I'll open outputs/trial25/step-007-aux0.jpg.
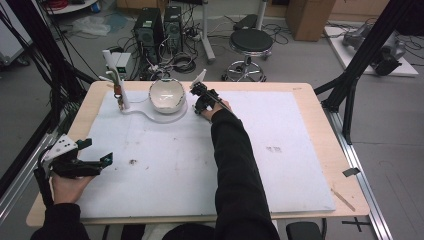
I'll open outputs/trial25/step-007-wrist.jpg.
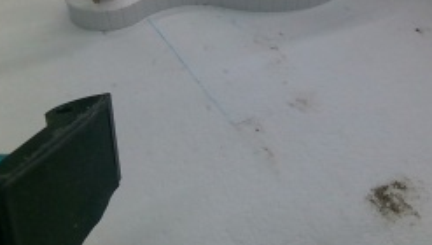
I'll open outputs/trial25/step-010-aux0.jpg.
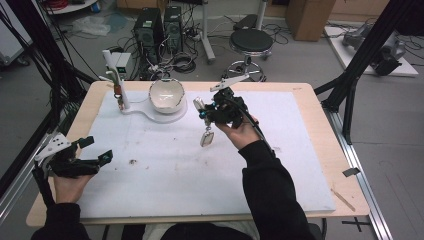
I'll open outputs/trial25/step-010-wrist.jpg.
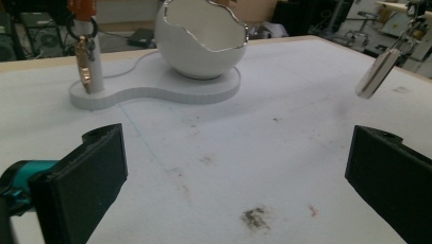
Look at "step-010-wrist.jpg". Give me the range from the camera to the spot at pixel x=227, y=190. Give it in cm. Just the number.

21.0

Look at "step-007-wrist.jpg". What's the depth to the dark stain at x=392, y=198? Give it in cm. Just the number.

17.6

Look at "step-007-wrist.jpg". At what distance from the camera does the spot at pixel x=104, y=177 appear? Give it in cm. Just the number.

9.1

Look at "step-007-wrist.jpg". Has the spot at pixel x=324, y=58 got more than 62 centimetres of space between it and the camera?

Nope

